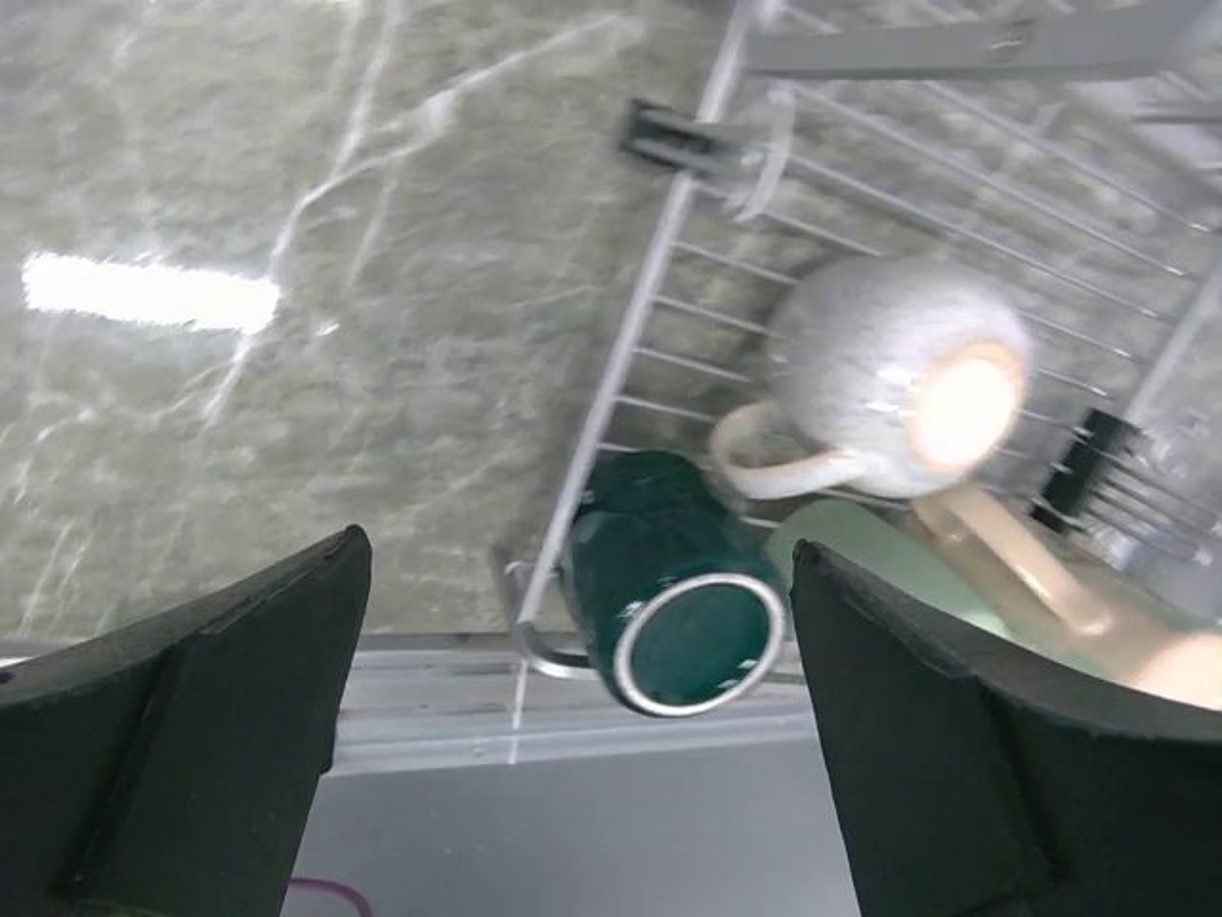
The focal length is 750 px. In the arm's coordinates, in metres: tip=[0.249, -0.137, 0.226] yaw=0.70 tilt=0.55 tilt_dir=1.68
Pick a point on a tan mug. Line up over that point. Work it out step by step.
Tan mug: at (1100, 621)
Spot straight below the gripper: (444, 309)
Error right in the picture ≈ 0.244 m
Error up in the picture ≈ -0.111 m
Picture right, in the arm's axes = (cos(yaw), sin(yaw)) = (cos(0.70), sin(0.70)) = (0.765, 0.644)
Picture up, in the arm's axes = (-sin(yaw), cos(yaw)) = (-0.644, 0.765)
Move = error right × picture right + error up × picture up = 0.244 × (0.765, 0.644) + (-0.111) × (-0.644, 0.765) = (0.258, 0.072) m
New position = tip + move = (0.249, -0.137) + (0.258, 0.072) = (0.507, -0.065) m
Distance to move = √(0.258² + 0.072²) = 0.268 m
Lined up before the move (within 0.02 m)? 0.268 ≥ 0.02, so no
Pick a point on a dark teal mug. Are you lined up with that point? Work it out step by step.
Dark teal mug: at (673, 587)
Spot straight below the gripper: (444, 309)
Error right in the picture ≈ 0.061 m
Error up in the picture ≈ -0.077 m
Picture right, in the arm's axes = (cos(yaw), sin(yaw)) = (cos(0.70), sin(0.70)) = (0.765, 0.644)
Picture up, in the arm's axes = (-sin(yaw), cos(yaw)) = (-0.644, 0.765)
Move = error right × picture right + error up × picture up = 0.061 × (0.765, 0.644) + (-0.077) × (-0.644, 0.765) = (0.096, -0.020) m
New position = tip + move = (0.249, -0.137) + (0.096, -0.020) = (0.345, -0.157) m
Distance to move = √(0.096² + (-0.020)²) = 0.098 m
Lined up (within 0.02 m)? 0.098 ≥ 0.02, so no
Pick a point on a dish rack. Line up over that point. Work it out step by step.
Dish rack: at (1075, 191)
Spot straight below the gripper: (444, 309)
Error right in the picture ≈ 0.345 m
Error up in the picture ≈ 0.046 m
Picture right, in the arm's axes = (cos(yaw), sin(yaw)) = (cos(0.70), sin(0.70)) = (0.765, 0.644)
Picture up, in the arm's axes = (-sin(yaw), cos(yaw)) = (-0.644, 0.765)
Move = error right × picture right + error up × picture up = 0.345 × (0.765, 0.644) + 0.046 × (-0.644, 0.765) = (0.234, 0.257) m
New position = tip + move = (0.249, -0.137) + (0.234, 0.257) = (0.483, 0.120) m
Distance to move = √(0.234² + 0.257²) = 0.348 m
Lined up before the move (within 0.02 m)? 0.348 ≥ 0.02, so no
